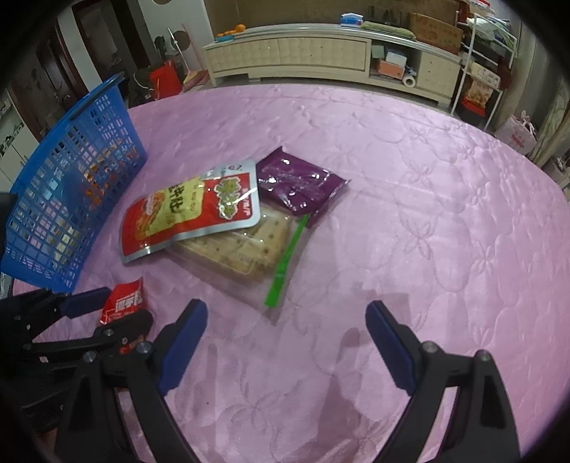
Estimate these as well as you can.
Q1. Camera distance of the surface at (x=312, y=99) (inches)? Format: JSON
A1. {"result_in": 9.4}

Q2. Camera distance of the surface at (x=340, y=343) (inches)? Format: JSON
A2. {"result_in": 4.6}

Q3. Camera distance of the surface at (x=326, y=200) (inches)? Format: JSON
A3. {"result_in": 6.3}

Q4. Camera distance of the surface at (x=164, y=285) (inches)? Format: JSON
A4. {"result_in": 5.7}

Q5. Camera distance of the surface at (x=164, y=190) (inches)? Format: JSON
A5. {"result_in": 6.6}

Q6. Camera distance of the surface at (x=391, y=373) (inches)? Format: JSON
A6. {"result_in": 2.9}

